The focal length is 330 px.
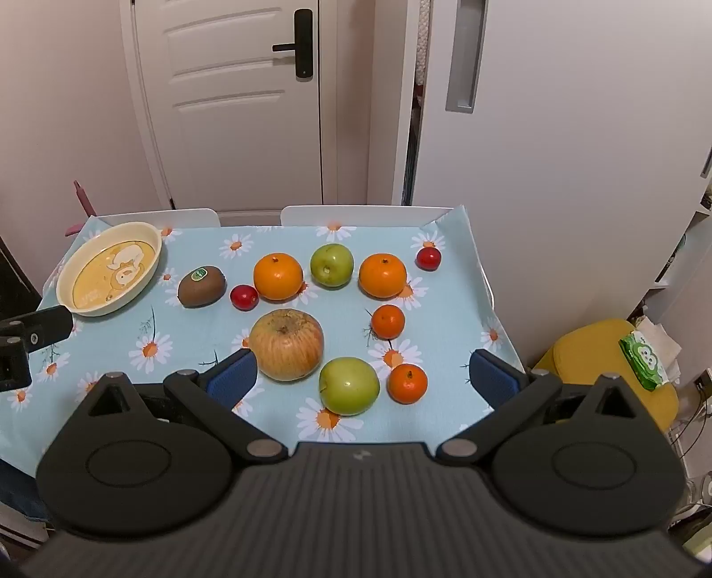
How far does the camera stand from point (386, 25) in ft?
1.795

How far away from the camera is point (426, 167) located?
526 millimetres

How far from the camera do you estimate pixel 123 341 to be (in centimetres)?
34.1

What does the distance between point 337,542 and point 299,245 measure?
460mm

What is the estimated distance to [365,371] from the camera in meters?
0.288

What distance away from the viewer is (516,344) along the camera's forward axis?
36.91 inches

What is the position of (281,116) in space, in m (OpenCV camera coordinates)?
(-0.314, -0.633, 1.192)

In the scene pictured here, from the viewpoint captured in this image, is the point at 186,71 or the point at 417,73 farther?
the point at 186,71

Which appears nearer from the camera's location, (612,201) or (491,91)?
(491,91)

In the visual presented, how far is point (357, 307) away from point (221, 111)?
1.172 m

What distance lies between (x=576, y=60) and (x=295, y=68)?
99.2 centimetres

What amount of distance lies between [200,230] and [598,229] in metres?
0.830

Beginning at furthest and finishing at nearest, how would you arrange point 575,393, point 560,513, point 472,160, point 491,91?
point 472,160, point 491,91, point 575,393, point 560,513

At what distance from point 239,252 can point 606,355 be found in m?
0.925

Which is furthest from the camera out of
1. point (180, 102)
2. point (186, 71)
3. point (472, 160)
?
point (180, 102)

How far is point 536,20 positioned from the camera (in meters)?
0.334

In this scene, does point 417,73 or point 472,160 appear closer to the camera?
point 417,73

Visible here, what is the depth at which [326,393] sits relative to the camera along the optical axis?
28.0 cm

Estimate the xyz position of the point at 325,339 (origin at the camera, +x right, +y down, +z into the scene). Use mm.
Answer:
(-38, 72, 366)

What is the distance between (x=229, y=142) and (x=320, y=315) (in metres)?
1.174

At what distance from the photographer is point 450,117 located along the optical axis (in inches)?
18.28

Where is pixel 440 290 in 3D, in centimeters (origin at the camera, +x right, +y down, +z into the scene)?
(10.6, 2.0, 42.7)

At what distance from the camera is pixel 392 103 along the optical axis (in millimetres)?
541
